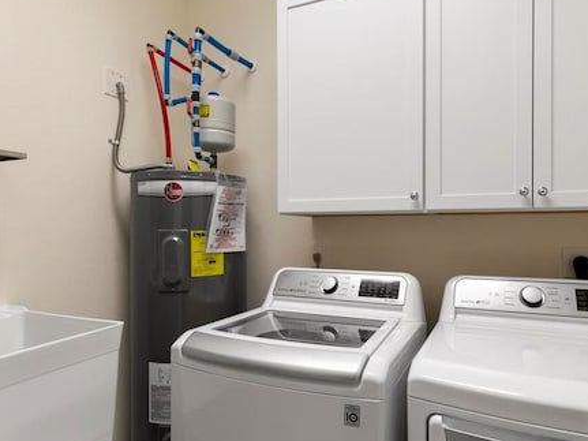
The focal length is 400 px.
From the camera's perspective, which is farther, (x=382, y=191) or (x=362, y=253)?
(x=362, y=253)

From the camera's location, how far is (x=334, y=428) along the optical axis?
97 cm

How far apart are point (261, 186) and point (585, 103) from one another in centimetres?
144

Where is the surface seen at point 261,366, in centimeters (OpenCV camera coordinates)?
(-8, 39, 108)

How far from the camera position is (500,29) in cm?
129

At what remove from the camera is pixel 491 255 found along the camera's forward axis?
5.27 feet

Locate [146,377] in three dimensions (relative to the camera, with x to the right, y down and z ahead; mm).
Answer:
(-615, 663, 1739)

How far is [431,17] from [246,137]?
44.0 inches

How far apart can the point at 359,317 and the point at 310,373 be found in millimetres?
492

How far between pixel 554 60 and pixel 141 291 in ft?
5.72

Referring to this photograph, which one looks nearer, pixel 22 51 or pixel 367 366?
pixel 367 366

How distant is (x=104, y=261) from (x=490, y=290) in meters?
1.64

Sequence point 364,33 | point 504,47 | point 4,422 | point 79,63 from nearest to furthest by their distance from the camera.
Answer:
point 4,422
point 504,47
point 364,33
point 79,63

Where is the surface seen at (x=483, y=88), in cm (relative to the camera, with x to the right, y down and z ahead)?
(64, -45, 132)

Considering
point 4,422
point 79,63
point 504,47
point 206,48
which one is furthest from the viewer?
point 206,48

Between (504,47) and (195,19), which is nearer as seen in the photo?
(504,47)

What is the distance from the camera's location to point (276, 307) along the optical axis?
1.64 m

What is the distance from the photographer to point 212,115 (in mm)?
1859

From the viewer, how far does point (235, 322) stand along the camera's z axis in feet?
4.68

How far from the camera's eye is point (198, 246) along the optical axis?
1.69 m

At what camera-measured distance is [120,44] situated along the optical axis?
1993 mm

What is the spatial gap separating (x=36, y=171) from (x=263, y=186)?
0.97 metres

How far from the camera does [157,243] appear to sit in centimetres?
170
